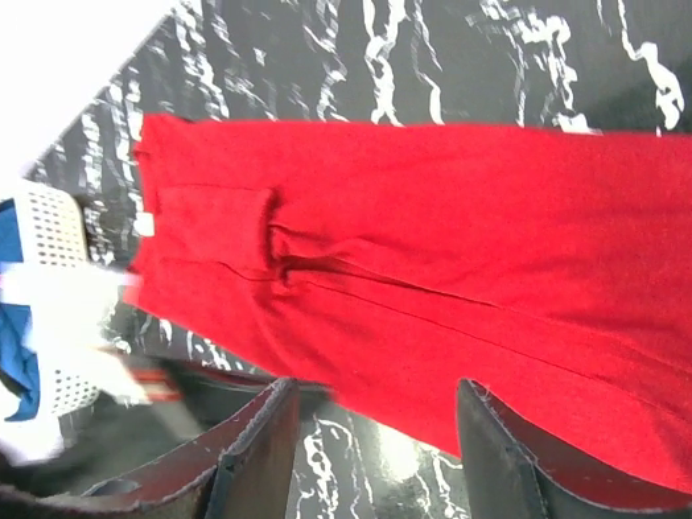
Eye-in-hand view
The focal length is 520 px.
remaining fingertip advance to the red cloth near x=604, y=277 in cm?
15.3

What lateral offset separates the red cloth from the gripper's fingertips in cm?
14.5 to the right

